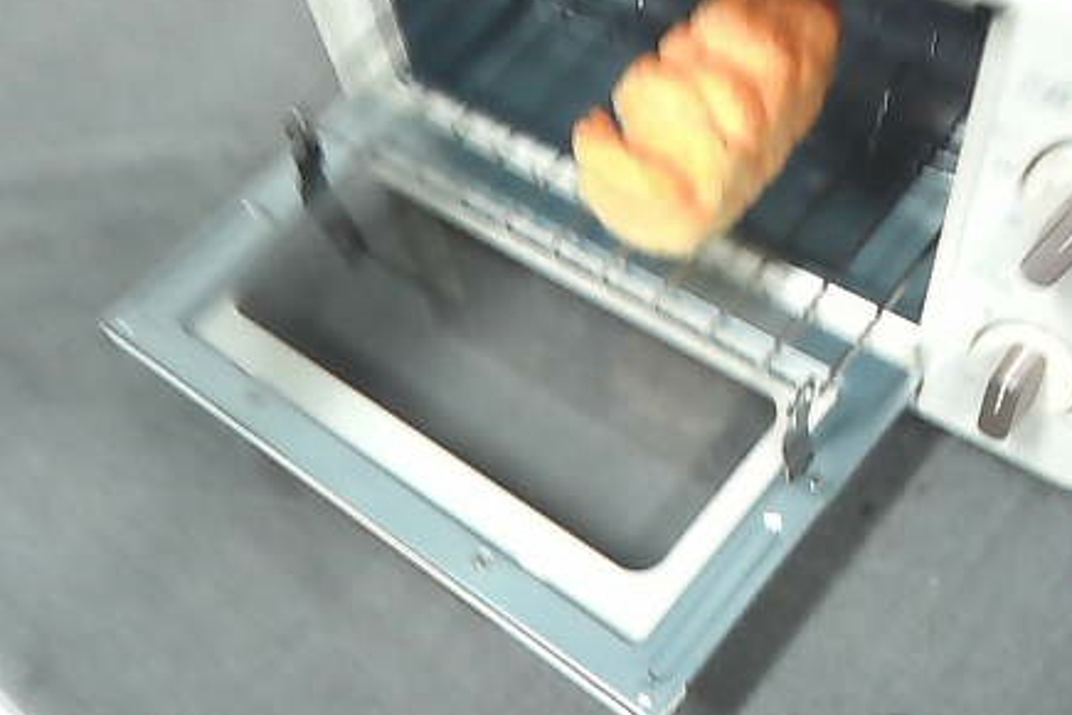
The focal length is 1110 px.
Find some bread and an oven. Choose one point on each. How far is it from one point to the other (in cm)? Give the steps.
Bread: pixel (715, 112), depth ≈ 37.0 cm
Oven: pixel (600, 432), depth ≈ 45.8 cm
Offset in the image plane ≈ 10.7 cm
Depth offset = 45.8 - 37.0 = 8.8 cm
Distance = √(offset in the image plane² + depth offset²) = √(10.7² + 8.8²) = 13.9 cm
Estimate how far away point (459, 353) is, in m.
0.490
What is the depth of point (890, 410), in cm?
39.8
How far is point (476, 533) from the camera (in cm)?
39.9
